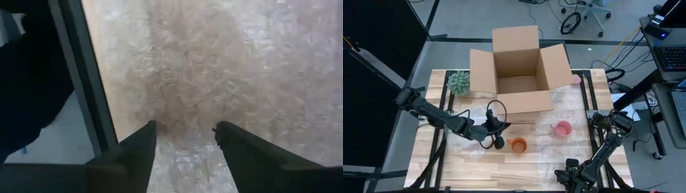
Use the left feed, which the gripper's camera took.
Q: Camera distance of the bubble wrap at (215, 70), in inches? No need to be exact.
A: 4 in
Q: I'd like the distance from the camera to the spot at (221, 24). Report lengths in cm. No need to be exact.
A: 8 cm
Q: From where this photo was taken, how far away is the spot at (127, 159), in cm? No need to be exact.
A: 6 cm
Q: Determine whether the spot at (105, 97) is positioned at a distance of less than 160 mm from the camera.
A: yes
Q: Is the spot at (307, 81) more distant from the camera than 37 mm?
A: yes
